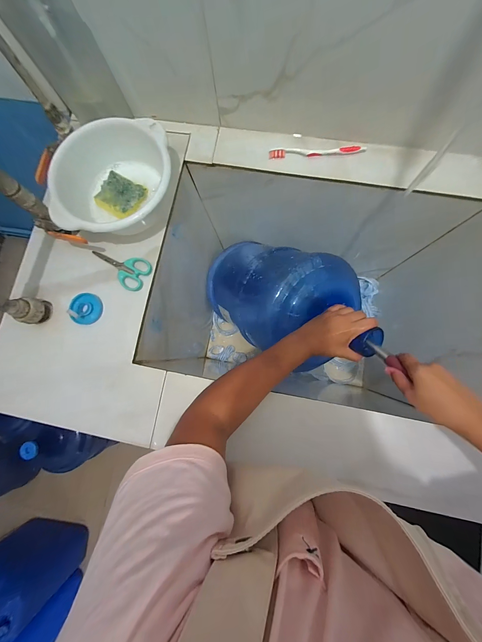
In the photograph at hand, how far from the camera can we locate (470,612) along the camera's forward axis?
0.569ft

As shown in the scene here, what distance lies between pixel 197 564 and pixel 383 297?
808 mm

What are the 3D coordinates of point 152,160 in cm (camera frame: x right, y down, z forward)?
(-17.5, -31.7, 49.4)

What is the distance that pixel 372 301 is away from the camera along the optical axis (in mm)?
813

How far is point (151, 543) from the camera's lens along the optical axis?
163 mm

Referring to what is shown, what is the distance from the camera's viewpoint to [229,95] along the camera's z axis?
0.445m

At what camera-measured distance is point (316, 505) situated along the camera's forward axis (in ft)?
0.852

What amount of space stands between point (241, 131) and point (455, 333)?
0.649 m

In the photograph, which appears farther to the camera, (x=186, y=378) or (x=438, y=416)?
(x=186, y=378)

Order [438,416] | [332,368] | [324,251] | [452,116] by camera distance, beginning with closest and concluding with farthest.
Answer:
1. [438,416]
2. [452,116]
3. [324,251]
4. [332,368]

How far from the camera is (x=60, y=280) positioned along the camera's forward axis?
48.4cm

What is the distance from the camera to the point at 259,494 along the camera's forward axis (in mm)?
232

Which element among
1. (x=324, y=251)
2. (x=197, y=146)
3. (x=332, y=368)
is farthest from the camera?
(x=332, y=368)

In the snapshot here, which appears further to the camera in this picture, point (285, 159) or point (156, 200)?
point (285, 159)

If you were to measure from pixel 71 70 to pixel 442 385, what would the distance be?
0.735 metres

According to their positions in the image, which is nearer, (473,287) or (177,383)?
(177,383)

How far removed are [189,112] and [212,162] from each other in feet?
0.367

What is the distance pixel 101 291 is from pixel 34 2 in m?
0.393

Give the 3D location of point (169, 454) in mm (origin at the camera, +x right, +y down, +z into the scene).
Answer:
(-69, 130, 242)

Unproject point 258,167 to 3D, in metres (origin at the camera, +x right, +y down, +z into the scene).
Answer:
(0.034, -0.299, 0.485)

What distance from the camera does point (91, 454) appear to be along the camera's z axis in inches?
39.31

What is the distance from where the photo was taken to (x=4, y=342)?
45.5 cm

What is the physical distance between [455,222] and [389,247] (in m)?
0.145
